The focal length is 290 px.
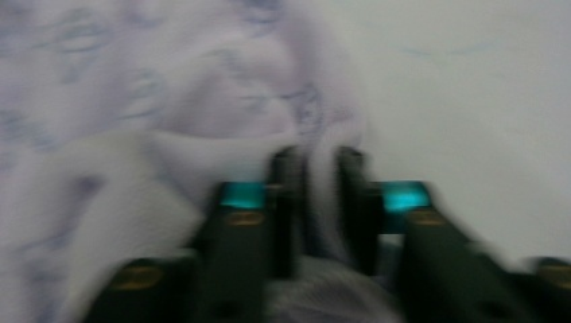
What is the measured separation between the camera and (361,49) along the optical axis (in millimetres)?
124

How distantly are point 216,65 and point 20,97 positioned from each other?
0.087 m

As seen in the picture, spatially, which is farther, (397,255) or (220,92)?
(220,92)

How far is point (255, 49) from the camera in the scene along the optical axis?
0.390 feet

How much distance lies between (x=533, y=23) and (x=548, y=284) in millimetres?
123

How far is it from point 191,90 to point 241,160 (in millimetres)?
37

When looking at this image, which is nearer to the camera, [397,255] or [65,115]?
[397,255]

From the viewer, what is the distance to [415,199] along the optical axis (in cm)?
7.4

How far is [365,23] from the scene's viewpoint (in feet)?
0.441

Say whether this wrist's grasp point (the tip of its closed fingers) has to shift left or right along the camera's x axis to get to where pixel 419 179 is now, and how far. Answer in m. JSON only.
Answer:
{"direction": "right", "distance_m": 0.039}

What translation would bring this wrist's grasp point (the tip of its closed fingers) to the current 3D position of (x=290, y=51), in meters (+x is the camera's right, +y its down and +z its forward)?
(-0.007, -0.052, 0.004)

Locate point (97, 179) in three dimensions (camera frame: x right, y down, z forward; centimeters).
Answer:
(-6.5, 0.6, 10.1)

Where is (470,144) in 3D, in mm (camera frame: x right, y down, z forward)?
(70, -7, 109)

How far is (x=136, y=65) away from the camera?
123 millimetres

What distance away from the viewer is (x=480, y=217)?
10.0 cm

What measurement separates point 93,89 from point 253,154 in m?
0.078

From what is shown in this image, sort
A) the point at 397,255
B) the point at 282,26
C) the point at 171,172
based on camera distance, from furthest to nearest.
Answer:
1. the point at 282,26
2. the point at 171,172
3. the point at 397,255

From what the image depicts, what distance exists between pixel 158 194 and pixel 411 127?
9.7cm

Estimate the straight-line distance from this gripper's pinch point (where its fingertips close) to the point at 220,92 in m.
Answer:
0.049

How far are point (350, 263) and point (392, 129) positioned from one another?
2.01 inches

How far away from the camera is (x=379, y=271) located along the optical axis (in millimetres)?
77

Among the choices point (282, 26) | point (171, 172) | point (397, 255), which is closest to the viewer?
point (397, 255)

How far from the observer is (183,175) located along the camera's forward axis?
0.326 ft

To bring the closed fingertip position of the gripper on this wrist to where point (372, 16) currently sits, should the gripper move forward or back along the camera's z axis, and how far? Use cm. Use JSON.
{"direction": "forward", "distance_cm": 2.3}

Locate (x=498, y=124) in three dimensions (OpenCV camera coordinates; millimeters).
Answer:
(82, -14, 111)

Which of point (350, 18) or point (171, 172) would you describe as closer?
point (171, 172)

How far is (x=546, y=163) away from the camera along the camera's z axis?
10.4cm
